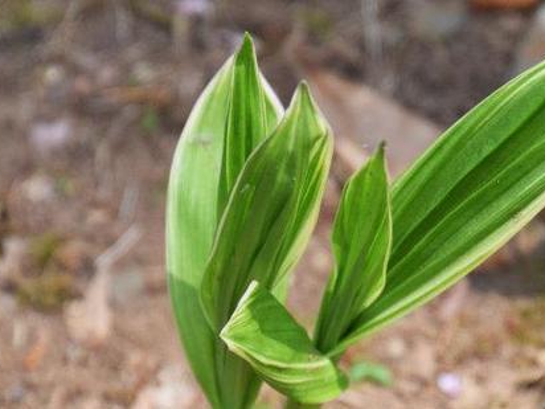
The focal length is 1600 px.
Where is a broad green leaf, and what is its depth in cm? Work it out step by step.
Location: (205, 199)
Endpoints: (210, 403), (248, 37)
Apparent size = sqrt((248 - 210)^2 + (403 - 37)^2) = 368 px
Actual size: about 11.9 cm
Depth = focal length * actual size / apparent size = 1600 * 11.9 / 368 = 51.7 cm
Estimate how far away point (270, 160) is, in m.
0.455
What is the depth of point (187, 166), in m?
0.520
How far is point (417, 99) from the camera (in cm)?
74.1
